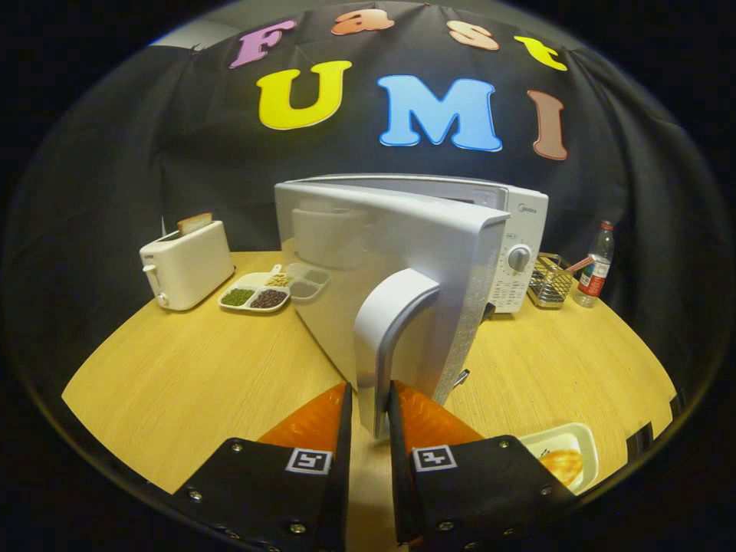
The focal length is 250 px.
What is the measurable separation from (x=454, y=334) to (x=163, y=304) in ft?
1.776

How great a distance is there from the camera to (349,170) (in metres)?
0.654

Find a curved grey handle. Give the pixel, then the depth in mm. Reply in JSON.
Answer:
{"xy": [388, 338], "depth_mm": 103}

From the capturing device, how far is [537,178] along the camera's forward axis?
575mm

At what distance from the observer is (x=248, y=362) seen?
30.9 centimetres

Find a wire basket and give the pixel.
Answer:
[550,280]

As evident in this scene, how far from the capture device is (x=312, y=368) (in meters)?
0.303

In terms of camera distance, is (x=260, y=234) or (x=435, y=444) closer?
(x=435, y=444)

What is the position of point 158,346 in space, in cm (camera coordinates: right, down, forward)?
(-38.2, 14.2, 31.9)

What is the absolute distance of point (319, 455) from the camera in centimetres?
6.2

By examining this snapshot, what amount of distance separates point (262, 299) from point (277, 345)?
14.1 cm

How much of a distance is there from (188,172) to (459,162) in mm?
891

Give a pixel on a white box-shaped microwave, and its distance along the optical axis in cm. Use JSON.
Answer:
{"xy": [522, 221], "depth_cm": 30.2}

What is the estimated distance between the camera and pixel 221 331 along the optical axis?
0.367 metres

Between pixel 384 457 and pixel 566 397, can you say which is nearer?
pixel 384 457

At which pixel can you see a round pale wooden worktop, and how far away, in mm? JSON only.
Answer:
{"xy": [193, 383], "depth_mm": 260}

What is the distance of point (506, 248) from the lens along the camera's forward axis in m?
0.324

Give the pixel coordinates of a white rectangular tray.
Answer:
(588, 452)

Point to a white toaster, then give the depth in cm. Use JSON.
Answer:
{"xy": [187, 264], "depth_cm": 40.2}

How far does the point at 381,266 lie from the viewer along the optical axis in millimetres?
144

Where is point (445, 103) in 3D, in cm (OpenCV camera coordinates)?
(21.4, -55.9, 51.9)

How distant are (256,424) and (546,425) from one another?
0.340 meters

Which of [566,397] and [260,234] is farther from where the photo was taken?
[260,234]
